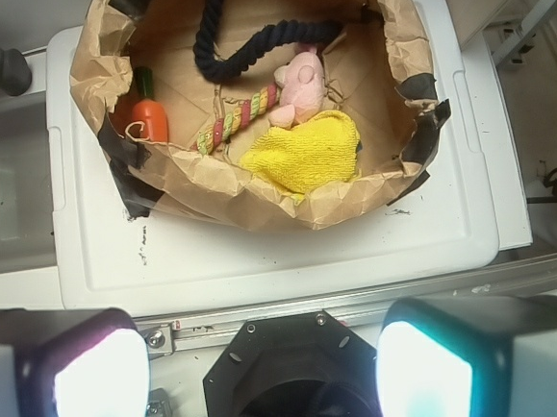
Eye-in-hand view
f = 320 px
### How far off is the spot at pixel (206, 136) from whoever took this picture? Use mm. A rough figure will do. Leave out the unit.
277

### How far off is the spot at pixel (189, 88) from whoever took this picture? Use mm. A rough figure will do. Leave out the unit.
301

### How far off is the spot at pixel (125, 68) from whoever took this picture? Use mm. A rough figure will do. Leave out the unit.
203

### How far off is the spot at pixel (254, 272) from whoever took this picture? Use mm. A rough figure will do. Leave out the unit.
281

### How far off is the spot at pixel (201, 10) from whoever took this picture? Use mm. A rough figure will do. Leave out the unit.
293

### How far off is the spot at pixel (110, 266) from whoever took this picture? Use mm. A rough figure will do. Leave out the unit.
275

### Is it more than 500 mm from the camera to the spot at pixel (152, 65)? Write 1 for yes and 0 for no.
0

